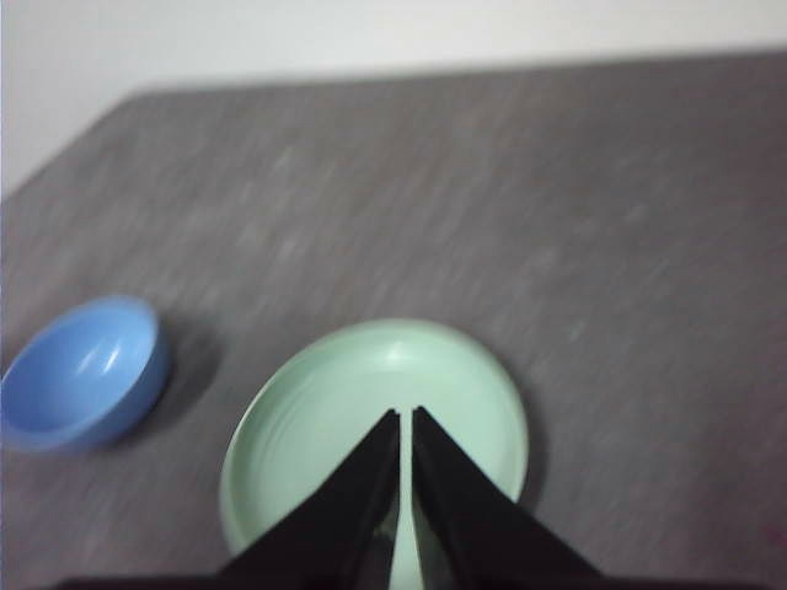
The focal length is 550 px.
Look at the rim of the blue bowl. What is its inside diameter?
12.2 centimetres
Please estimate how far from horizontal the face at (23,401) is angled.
67°
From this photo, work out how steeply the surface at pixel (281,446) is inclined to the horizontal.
9°
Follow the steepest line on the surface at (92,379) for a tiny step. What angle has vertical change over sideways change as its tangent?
24°
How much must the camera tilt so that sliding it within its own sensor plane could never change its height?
45°
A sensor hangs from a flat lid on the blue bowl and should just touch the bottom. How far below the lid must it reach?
5.0 centimetres
